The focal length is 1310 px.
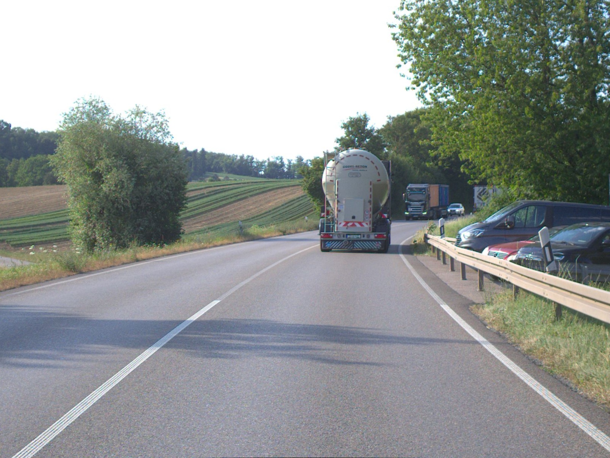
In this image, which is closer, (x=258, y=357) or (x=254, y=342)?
(x=258, y=357)

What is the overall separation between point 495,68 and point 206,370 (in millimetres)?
30183

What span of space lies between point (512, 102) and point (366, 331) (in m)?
26.3

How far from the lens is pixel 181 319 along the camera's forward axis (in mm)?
18074

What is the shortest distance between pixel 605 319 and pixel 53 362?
18.3 feet

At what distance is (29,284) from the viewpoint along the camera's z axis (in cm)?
2607

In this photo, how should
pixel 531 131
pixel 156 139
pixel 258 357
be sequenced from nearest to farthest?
1. pixel 258 357
2. pixel 531 131
3. pixel 156 139

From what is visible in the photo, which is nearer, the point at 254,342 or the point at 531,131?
the point at 254,342

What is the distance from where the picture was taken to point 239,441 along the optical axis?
8596 mm

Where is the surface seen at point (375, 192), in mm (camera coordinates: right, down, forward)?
(2552, -1318, 47238)

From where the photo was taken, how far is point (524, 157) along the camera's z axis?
4247cm

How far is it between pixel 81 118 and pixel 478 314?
5405cm

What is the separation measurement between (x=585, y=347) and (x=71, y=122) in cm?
6115

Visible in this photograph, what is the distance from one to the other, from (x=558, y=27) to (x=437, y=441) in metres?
32.2

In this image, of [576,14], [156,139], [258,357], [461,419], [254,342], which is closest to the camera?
[461,419]

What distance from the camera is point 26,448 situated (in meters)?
8.29

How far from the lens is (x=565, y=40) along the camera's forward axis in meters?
39.0

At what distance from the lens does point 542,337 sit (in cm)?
1519

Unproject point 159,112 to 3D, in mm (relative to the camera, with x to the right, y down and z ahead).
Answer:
(-8090, -6447, 72705)

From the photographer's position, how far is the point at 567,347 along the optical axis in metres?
13.9

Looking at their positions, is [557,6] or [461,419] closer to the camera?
[461,419]

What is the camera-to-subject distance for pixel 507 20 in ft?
133

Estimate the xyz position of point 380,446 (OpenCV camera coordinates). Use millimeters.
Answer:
(487, 1396, 8455)
